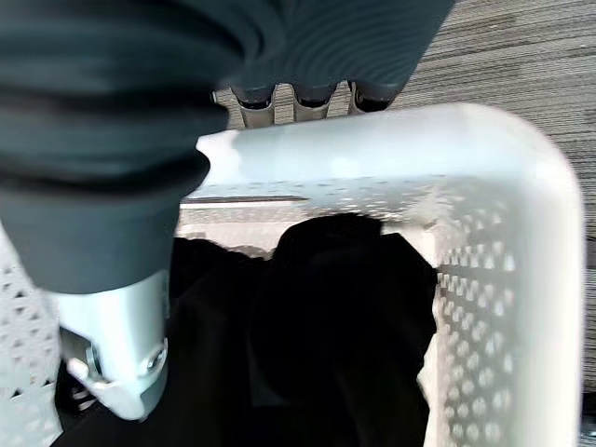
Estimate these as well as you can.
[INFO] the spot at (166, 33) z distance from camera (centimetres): 3.7
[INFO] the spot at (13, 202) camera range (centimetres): 4.5
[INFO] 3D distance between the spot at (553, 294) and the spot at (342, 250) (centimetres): 11.8
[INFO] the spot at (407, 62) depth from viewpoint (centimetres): 8.8
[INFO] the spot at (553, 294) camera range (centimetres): 9.7
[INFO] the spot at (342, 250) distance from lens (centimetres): 20.4
